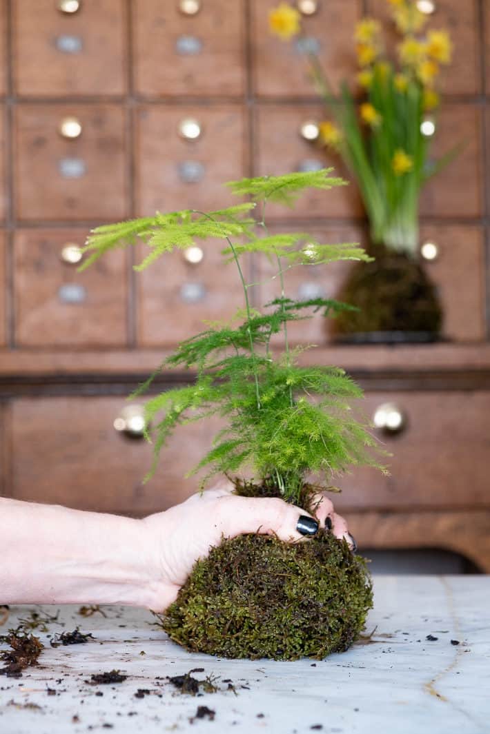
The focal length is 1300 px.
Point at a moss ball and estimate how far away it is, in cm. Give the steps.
Pixel: (272, 599)
Edge pixels: (165, 613), (371, 586)
Apparent size = √((371 − 165)² + (613 − 586)²) = 208 px
True size ≈ 13.3 cm
Distance = focal length × true size ÷ apparent size = 1300 × 13.3 ÷ 208 = 83.1 cm
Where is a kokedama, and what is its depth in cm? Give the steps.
Pixel: (263, 440)
Edge pixels: (234, 183), (285, 657)
Apparent size = √((285 − 234)² + (657 − 183)²) = 477 px
True size ≈ 31.5 cm
Distance = focal length × true size ÷ apparent size = 1300 × 31.5 ÷ 477 = 85.8 cm
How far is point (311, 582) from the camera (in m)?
0.828
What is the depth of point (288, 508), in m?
0.849
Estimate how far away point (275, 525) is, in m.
0.844
